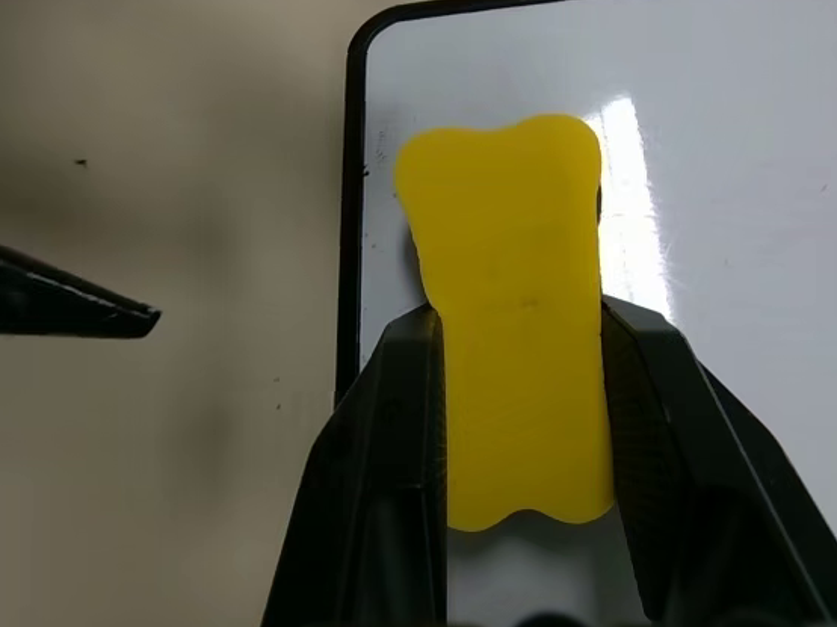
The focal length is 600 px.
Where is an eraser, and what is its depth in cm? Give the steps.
Pixel: (512, 301)
Edges: (494, 129), (523, 509)
Apparent size = sqrt((523 - 494)**2 + (509 - 129)**2) = 381 px
True size ~ 6.0 cm
Distance = focal length * true size / apparent size = 600 * 6.0 / 381 = 9.4 cm
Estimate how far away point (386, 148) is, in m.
0.127
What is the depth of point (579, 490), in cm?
8.7
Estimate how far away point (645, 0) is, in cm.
13.4
